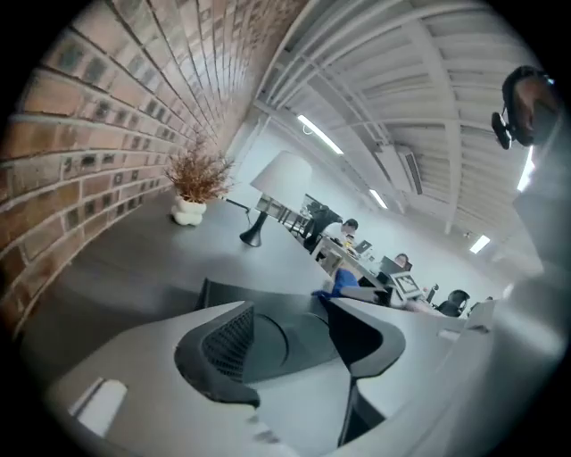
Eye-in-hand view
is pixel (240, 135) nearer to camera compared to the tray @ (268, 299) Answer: nope
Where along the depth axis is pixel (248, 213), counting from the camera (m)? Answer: It's about 0.885m away.
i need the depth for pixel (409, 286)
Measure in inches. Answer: The camera is 8.9in from pixel (409, 286).
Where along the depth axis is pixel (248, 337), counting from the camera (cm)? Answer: The camera is 9.6cm from pixel (248, 337).
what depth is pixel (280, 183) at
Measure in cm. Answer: That's 41.7cm.
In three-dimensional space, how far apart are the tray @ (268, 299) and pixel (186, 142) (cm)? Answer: My estimate is 98.9cm.
